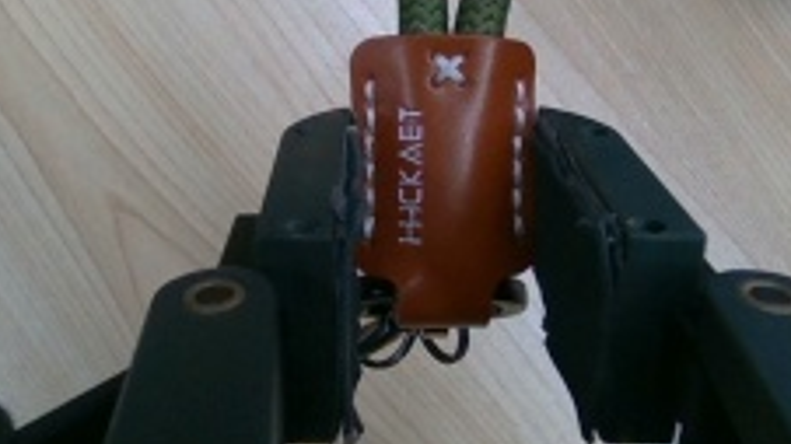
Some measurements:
the tan leather charm end-to-end length: 32 millimetres
the tan leather charm real width: 19 millimetres
